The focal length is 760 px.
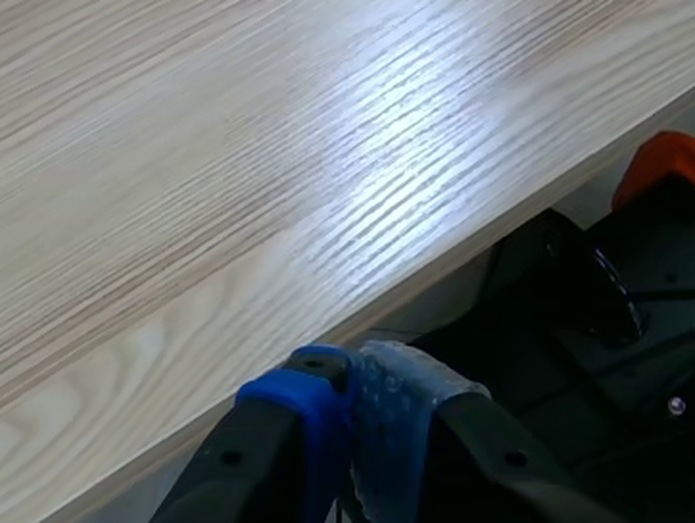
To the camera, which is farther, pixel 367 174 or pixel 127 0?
pixel 127 0

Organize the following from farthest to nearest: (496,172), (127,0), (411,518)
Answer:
1. (127,0)
2. (496,172)
3. (411,518)

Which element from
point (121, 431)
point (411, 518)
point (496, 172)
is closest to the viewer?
point (411, 518)

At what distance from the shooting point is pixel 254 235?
24.1cm

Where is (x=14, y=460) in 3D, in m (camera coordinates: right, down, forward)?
(-0.097, 0.058, 0.208)

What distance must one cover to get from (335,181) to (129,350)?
0.085 m

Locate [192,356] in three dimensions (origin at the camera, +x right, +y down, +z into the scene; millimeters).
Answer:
(-46, 29, 222)

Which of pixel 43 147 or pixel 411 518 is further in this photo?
pixel 43 147

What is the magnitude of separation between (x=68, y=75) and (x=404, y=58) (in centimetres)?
12.2

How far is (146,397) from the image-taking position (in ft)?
0.709

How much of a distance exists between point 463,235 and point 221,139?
88mm

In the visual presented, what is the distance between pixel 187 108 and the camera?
0.268m

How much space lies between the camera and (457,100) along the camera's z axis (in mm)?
262

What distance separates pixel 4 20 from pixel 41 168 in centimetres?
7.7

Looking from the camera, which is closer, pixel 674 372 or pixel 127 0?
pixel 127 0

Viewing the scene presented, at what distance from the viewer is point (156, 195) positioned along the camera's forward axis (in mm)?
251

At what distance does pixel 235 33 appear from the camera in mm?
283

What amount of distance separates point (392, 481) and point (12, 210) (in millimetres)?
192

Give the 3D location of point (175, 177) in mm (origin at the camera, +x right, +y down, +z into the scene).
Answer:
(-58, -28, 253)

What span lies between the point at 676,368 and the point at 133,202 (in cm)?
33.1

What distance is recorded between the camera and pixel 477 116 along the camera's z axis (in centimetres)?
25.8

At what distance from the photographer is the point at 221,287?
0.762 feet

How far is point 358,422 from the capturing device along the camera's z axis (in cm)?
12.0
